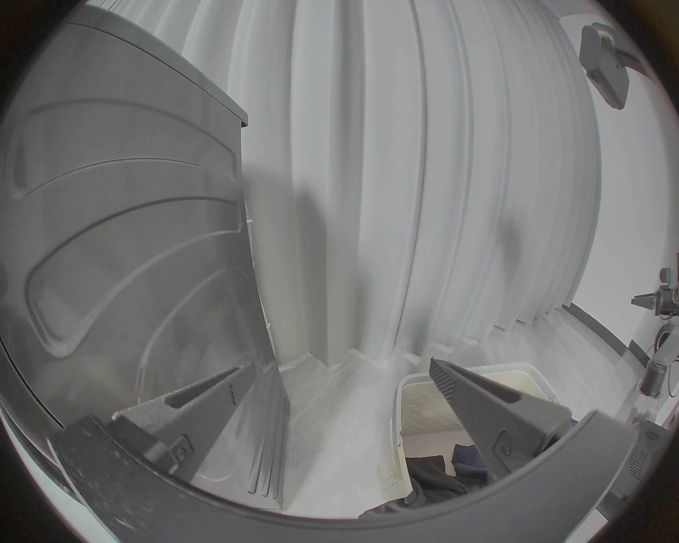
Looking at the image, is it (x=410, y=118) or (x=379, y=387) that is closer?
(x=410, y=118)

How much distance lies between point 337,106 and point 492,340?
4.073ft

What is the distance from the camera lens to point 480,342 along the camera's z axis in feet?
2.607

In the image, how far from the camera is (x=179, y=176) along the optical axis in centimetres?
13.2

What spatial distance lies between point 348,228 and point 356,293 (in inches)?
9.89

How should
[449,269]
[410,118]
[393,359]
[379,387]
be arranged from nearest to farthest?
[410,118], [449,269], [379,387], [393,359]

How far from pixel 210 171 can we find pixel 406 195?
0.459 metres

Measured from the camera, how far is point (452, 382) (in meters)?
0.074

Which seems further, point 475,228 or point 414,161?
point 475,228

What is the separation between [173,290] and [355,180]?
501 millimetres

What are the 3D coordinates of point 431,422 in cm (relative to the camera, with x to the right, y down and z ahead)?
(26.8, 43.6, 40.0)

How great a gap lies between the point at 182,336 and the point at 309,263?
43.7 centimetres

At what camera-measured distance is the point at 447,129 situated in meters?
0.420

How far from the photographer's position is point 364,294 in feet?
2.189

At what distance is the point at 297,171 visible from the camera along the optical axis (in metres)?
0.480

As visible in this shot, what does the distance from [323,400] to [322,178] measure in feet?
2.371

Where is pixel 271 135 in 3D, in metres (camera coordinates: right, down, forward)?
(-0.178, -0.362, 0.405)

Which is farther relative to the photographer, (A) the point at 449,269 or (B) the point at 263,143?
(A) the point at 449,269

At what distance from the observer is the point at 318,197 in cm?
46.4

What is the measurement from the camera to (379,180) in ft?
1.638

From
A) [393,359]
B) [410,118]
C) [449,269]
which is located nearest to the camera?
[410,118]

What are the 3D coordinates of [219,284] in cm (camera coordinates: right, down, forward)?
(-15.7, 1.7, 21.7)

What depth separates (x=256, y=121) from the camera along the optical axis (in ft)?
1.193
